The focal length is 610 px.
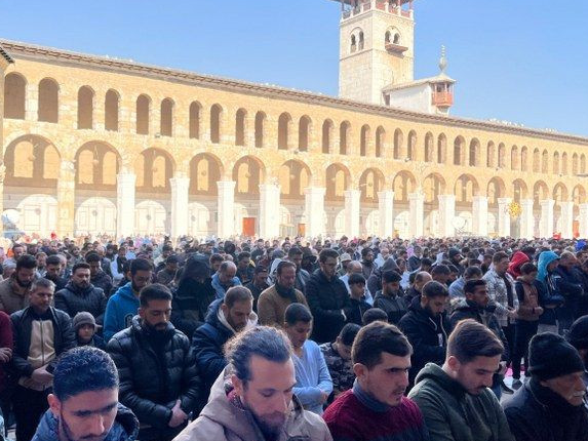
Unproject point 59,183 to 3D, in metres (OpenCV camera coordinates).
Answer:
(-10.01, -1.60, 25.57)

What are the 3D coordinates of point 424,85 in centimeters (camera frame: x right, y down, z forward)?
(988, -1027, 4749)

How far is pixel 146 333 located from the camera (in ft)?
11.8

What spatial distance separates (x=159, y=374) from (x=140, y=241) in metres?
19.0

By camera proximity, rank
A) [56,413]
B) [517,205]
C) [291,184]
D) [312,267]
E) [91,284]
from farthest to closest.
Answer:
[517,205] > [291,184] > [312,267] > [91,284] > [56,413]

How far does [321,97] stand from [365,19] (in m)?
19.9

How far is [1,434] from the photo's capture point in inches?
117

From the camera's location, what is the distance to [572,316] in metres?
8.06

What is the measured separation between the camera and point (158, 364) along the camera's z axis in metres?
3.52

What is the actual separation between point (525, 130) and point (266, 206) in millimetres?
21104

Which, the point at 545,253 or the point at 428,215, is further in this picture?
the point at 428,215

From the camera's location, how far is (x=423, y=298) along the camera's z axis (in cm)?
488

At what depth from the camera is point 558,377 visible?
2790 millimetres

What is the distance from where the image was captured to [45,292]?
13.9ft

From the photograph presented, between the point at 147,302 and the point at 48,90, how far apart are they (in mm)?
27767

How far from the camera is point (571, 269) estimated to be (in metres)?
8.46

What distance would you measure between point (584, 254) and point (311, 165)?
21.9 meters

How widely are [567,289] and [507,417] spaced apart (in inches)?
227

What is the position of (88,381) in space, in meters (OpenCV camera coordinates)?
(-0.69, 0.54, 2.01)

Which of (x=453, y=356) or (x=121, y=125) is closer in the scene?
(x=453, y=356)

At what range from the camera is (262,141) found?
3222 cm

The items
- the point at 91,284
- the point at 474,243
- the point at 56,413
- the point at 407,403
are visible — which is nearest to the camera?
the point at 56,413

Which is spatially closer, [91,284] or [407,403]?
[407,403]
